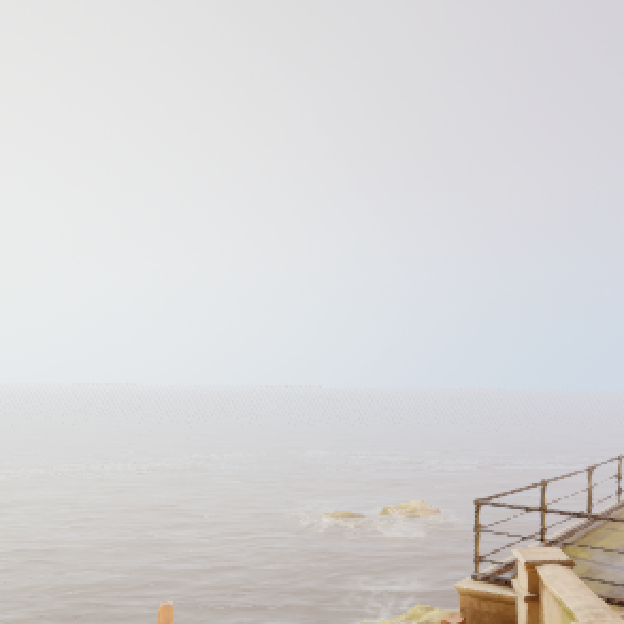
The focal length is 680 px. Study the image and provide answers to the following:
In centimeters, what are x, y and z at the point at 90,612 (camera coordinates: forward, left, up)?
(3482, 1035, -1479)

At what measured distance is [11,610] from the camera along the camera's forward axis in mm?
35776

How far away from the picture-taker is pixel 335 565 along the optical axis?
41517 mm

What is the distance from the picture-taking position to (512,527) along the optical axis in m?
50.8

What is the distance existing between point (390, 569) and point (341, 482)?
36.5 m

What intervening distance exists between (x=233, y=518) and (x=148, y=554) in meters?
12.0

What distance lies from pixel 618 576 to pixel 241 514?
176ft

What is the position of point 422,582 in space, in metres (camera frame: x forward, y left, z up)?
(37.13, -6.42, -15.48)

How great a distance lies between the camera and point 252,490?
234 feet

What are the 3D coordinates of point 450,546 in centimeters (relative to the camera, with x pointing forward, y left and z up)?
(4529, -977, -1642)

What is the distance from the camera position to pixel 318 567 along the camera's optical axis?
1622 inches

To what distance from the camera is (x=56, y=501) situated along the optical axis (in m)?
67.3

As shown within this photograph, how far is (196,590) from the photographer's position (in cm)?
3753

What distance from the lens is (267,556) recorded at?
44241 mm

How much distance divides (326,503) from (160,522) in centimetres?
1489

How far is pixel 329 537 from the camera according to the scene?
48113mm
